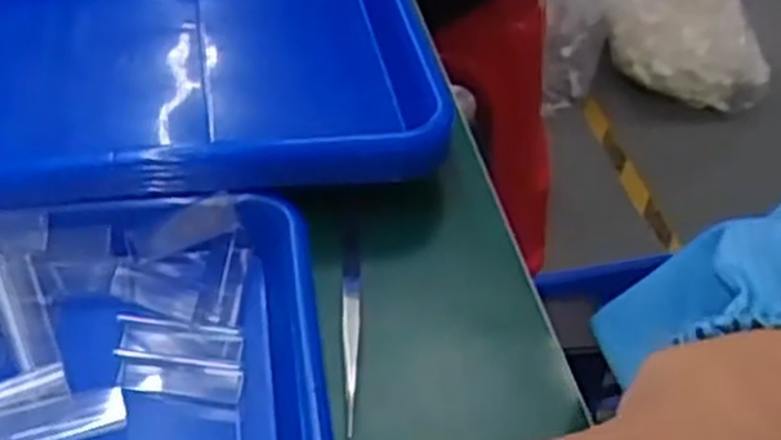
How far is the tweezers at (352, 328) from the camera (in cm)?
42.4
